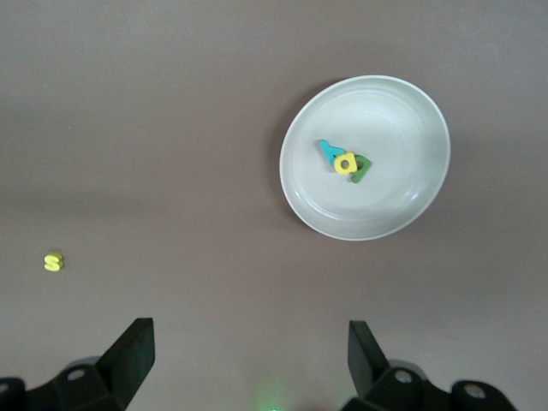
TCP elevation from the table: 26.7 centimeters
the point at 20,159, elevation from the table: 0.0 centimeters
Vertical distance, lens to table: 39.3 centimeters
